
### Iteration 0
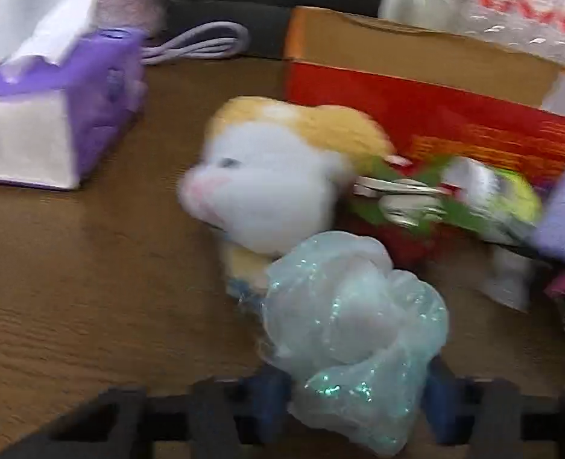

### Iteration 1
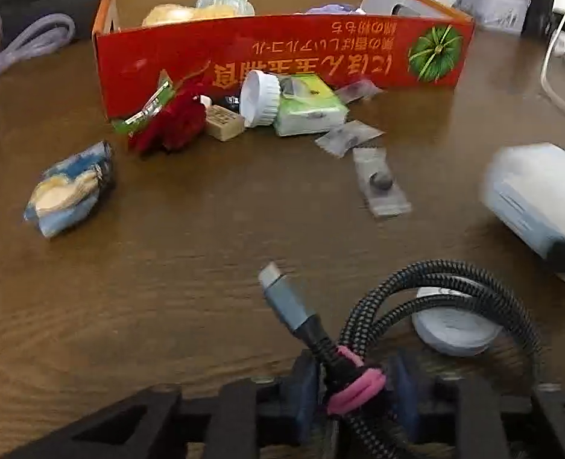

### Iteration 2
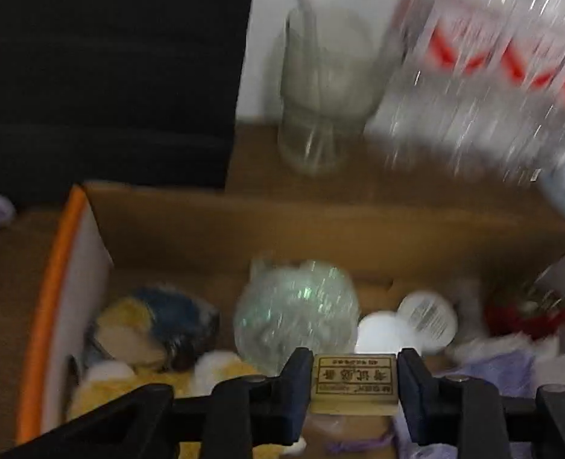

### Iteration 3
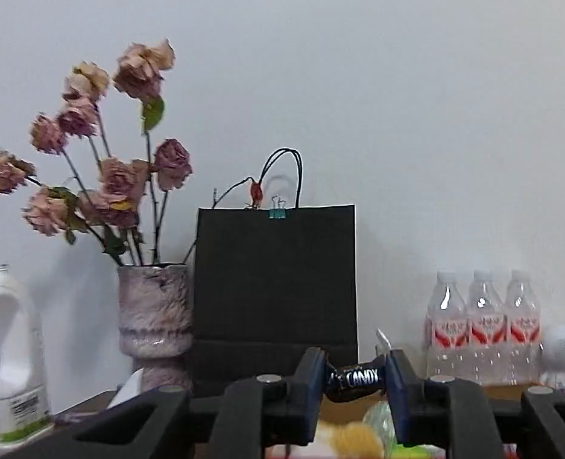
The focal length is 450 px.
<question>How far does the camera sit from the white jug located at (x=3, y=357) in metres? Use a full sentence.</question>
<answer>In camera coordinates, the white jug located at (x=3, y=357) has a depth of 0.476 m.</answer>
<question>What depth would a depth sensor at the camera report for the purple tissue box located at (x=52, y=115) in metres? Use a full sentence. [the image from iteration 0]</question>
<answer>The range from the camera to the purple tissue box located at (x=52, y=115) is 0.225 m.</answer>
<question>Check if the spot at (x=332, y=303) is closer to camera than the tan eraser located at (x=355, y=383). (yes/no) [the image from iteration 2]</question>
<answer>no</answer>
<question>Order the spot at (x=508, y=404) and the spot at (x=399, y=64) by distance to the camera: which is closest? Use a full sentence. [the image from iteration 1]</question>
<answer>In the depth comparison of the spot at (x=508, y=404) and the spot at (x=399, y=64), the closer one is the spot at (x=508, y=404).</answer>
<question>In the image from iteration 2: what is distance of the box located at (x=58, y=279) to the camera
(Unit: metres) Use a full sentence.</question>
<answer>The distance from the camera to the box located at (x=58, y=279) is 0.184 m.</answer>
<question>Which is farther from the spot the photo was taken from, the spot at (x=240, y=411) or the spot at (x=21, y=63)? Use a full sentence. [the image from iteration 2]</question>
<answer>Measured from the camera, the farther of the spot at (x=240, y=411) and the spot at (x=21, y=63) is the spot at (x=21, y=63).</answer>
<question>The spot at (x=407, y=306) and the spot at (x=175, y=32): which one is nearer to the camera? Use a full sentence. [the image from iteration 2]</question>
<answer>Of the spot at (x=407, y=306) and the spot at (x=175, y=32), nearest the camera position is the spot at (x=175, y=32).</answer>
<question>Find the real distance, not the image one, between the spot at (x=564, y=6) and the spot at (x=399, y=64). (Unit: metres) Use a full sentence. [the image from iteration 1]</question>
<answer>The 3D distance between the spot at (x=564, y=6) and the spot at (x=399, y=64) comes to 0.627 m.</answer>
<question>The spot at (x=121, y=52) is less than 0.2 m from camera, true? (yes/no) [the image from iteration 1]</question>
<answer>no</answer>
